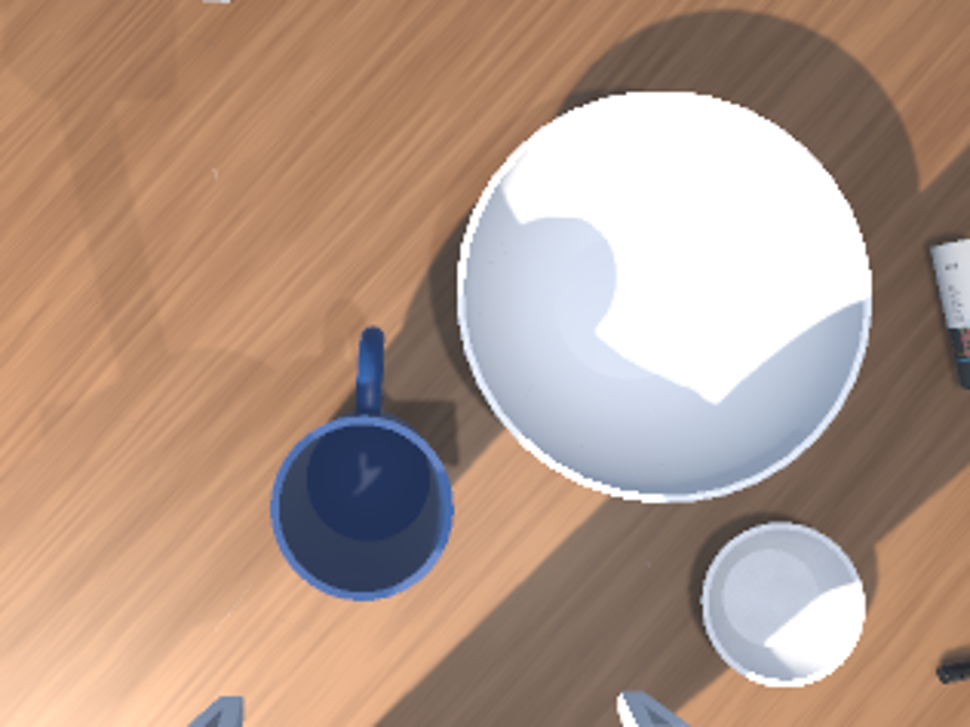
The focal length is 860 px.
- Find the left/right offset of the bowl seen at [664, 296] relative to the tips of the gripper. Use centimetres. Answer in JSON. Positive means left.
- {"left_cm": -13.1}
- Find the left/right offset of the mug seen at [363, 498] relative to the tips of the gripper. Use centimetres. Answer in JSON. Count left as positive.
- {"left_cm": 1.6}
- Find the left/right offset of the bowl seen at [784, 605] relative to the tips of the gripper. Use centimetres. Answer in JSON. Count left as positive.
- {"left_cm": -18.5}
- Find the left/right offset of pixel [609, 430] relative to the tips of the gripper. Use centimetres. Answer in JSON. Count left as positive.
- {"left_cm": -10.0}
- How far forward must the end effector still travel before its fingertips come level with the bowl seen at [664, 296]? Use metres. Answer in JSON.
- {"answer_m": 0.266}
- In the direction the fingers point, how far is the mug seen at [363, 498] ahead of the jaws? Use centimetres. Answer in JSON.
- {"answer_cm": 23.2}
